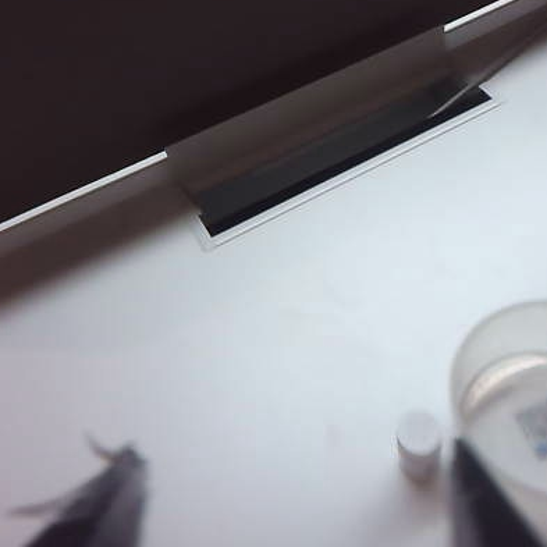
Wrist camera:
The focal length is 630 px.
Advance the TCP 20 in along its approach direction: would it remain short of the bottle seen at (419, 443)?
no
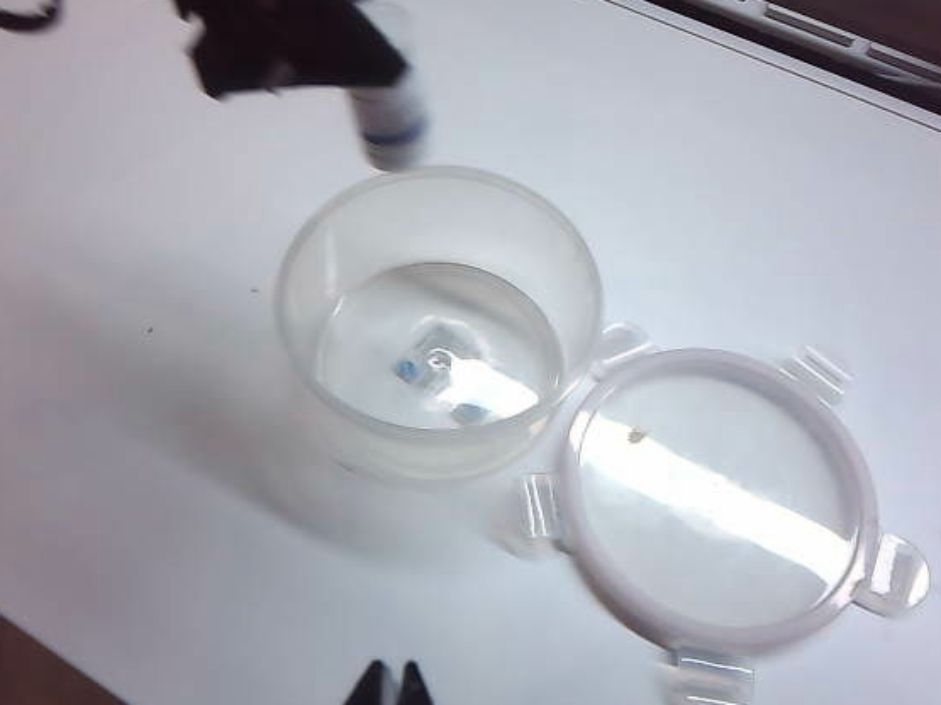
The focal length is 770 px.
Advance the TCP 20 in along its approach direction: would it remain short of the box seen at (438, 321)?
no
